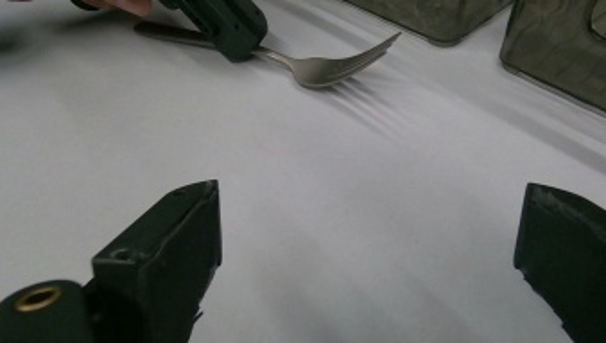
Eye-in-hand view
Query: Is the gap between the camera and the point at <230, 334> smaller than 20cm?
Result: yes
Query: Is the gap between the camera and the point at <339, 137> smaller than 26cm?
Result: yes
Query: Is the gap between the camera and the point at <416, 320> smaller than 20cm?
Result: yes
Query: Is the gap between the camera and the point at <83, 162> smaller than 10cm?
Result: no
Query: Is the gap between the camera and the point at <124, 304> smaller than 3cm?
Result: no
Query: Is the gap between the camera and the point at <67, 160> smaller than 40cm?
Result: yes
